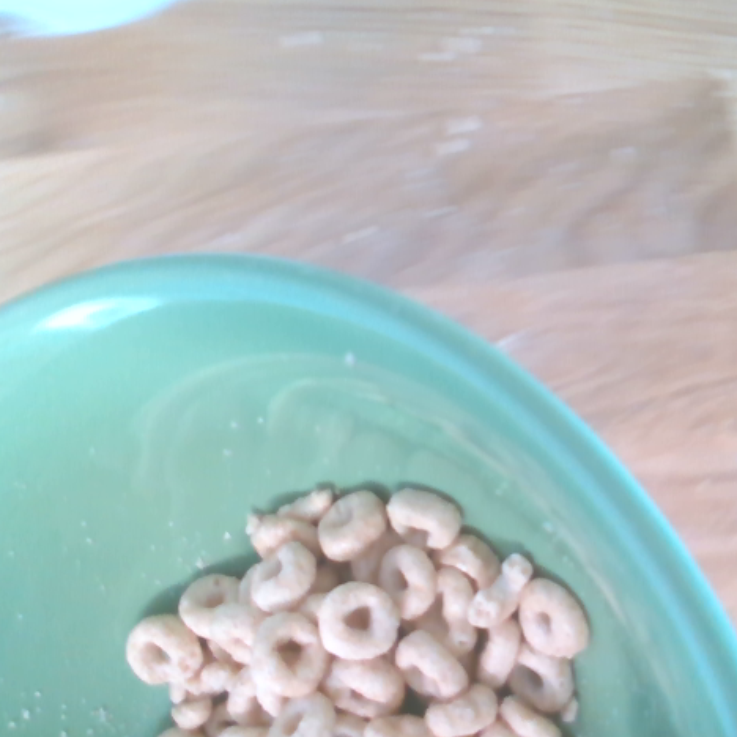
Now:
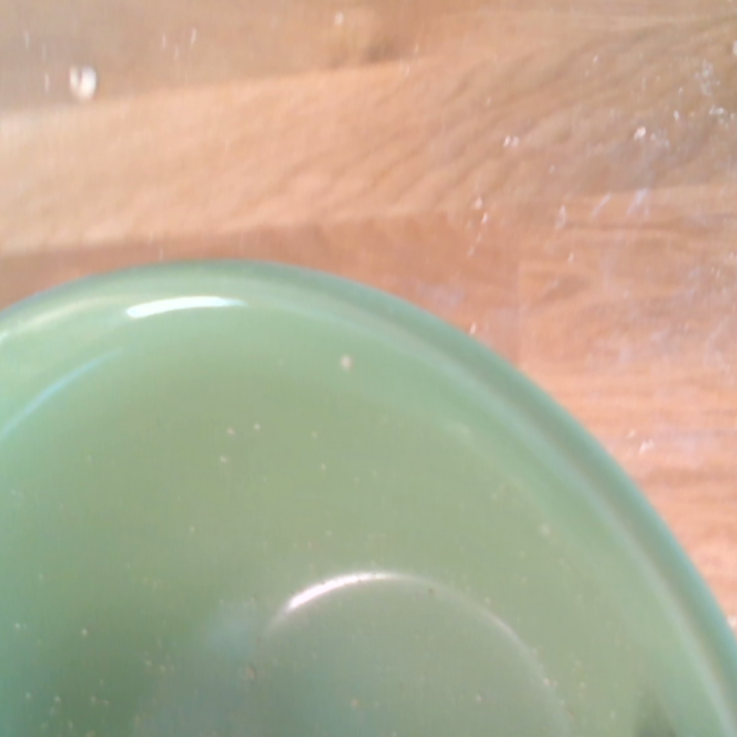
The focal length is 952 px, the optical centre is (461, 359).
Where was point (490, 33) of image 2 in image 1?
[182, 119]
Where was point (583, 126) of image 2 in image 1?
[299, 225]
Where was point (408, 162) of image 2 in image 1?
[92, 268]
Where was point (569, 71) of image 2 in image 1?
[278, 164]
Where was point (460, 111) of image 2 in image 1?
[153, 207]
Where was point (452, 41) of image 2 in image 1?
[136, 127]
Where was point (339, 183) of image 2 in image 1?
[3, 295]
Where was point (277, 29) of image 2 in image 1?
out of view
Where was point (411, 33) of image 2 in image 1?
[84, 117]
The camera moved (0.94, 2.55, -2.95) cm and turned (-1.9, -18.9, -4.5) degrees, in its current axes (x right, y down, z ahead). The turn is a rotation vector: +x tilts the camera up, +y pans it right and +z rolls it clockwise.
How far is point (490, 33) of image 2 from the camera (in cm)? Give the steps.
Same point in image 1: (182, 119)
Lens distortion: small
Without the rotation = (182, 119) rotated by (1.9, 18.9, 4.5) degrees = (523, 86)
Parallax in y = 86 - 33 = 53 px
Pixels from centre = 86 - 359 = -273 px
Depth = (focal length * move down - pixels from centre * move ahead) / parallax = (952 * 2.55 - (-273) * (-2.95)) / 53 = (2427.6 - 805.35) / 53 = 1622.25 / 53 = 30.6 cm
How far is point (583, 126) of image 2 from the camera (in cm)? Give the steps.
Same point in image 1: (299, 225)
Lens distortion: small
Without the rotation = (299, 225) rotated by (1.9, 18.9, 4.5) degrees = (628, 192)
Parallax in y = 192 - 126 = 66 px
Pixels from centre = 192 - 359 = -167 px
Depth = (focal length * move down - pixels from centre * move ahead) / parallax = (952 * 2.55 - (-167) * (-2.95)) / 66 = (2427.6 - 492.65) / 66 = 1934.95 / 66 = 29.3 cm
